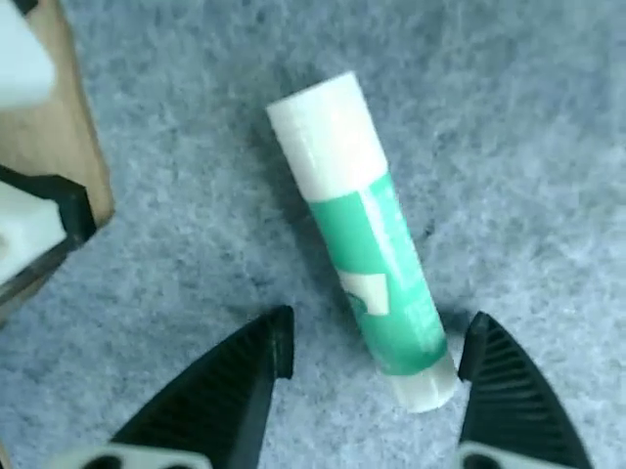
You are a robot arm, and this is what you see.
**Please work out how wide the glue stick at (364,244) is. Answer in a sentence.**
The glue stick at (364,244) has a width of 19 millimeters.

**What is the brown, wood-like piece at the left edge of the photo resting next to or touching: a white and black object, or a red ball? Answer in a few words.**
A white and black object

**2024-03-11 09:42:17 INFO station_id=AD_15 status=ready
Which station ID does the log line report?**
The log line reports the station ID AD_15.

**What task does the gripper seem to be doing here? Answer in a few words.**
Reaching to grasp a small object

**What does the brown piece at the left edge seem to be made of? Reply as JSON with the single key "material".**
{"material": "wood or cardboard"}

